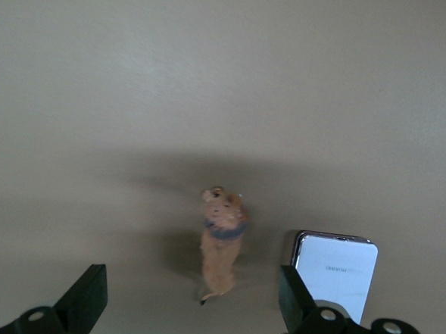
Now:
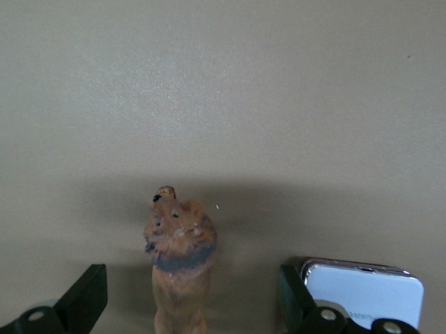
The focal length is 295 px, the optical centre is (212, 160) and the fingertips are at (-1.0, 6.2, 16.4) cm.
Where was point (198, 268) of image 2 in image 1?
[239, 236]
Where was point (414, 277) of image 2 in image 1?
[373, 244]
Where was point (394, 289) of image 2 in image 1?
[358, 252]
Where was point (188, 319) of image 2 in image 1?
[227, 268]
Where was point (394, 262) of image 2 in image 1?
[361, 233]
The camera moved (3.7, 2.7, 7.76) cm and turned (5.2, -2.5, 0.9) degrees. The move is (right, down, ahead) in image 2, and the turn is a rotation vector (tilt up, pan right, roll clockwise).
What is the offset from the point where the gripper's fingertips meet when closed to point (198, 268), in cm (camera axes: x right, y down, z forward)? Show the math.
Match in image 1: (239, 236)
Lens distortion: small
With the camera's turn undone = (239, 236) rotated by (-5.2, 2.5, -0.9) degrees = (254, 265)
Disparity in x = 254 - 198 = 56 px
Pixels from centre = 254 - 212 = 42 px
Depth = (focal length · move right - pixels from centre · move ahead) / disparity = (295 · 3.7 - 42 · 7.76) / 56 = (1091.5 - 325.92) / 56 = 765.58 / 56 = 13.7 cm
Right of the camera = (x - centre x) · depth / focal length = (198 - 212) · 13.7 / 295 = -0.7 cm
Down from the camera = (y - centre y) · depth / focal length = (268 - 160) · 13.7 / 295 = 5.0 cm
Offset = (right, down, depth) - fingertips = (-0.7, 5.0, 13.7) - (-1.0, 6.2, 16.4) = (0.3, -1.2, -2.7) cm
Would closing now pinch that exact spot? maybe
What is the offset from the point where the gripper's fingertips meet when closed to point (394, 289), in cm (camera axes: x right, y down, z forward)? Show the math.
Match in image 1: (358, 252)
Lens distortion: small, but the parallax is too slight for a reliable depth
Depth by eye ≈ 19.1 cm
Right of the camera ≈ 12.0 cm
Down from the camera ≈ 8.5 cm
Offset = (right, down, depth) - fingertips = (12.0, 8.5, 19.1) - (-1.0, 6.2, 16.4) = (13.0, 2.3, 2.7) cm
Would closing now pinch that exact spot? no
